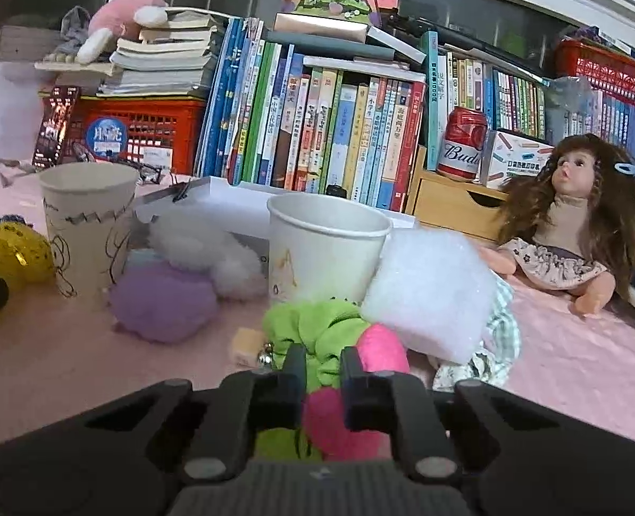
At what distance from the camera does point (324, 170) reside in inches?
26.47

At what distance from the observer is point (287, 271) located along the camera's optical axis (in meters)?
0.224

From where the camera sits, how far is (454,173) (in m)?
0.591

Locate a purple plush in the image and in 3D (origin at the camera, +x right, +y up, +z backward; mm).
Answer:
(162, 303), at (-91, -27, -221)

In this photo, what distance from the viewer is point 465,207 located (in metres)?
0.608

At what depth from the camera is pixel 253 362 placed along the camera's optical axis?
0.221 meters

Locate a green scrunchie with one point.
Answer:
(320, 323)

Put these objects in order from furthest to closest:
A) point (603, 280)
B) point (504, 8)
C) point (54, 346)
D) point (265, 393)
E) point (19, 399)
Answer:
point (504, 8)
point (603, 280)
point (54, 346)
point (19, 399)
point (265, 393)

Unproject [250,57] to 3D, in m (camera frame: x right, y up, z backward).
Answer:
(-0.112, 0.331, -0.592)

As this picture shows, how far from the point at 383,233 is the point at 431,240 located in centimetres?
3.3

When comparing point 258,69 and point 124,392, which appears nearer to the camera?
point 124,392

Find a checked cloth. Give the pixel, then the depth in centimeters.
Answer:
[496,345], 23.0 centimeters

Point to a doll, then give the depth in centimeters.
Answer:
[571, 217], 43.6 centimeters

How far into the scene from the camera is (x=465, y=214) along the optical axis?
61.1 cm

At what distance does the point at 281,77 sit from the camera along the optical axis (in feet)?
2.019

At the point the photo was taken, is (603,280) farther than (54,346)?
Yes

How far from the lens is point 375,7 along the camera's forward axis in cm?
61.1

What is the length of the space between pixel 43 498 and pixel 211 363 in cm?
18.3

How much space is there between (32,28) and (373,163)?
0.748 m

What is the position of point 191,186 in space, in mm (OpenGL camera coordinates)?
(-166, 93, -498)

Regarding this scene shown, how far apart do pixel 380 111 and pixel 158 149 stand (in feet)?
1.267

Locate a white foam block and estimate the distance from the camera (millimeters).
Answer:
[427,286], 185 millimeters
